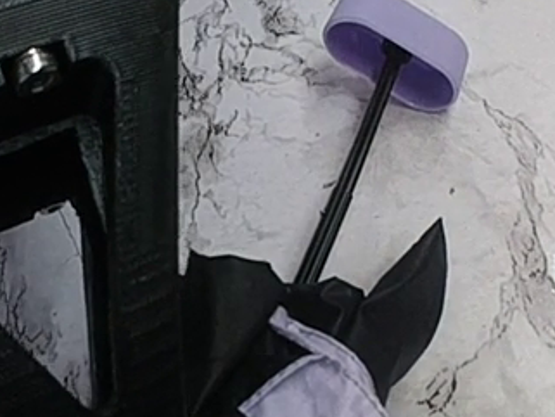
Give the 3D distance separating point (184, 217) and point (230, 44). 0.100 m
depth of point (545, 365) 0.152 m
So how far away from us is point (184, 217) in this picture? 0.216 m
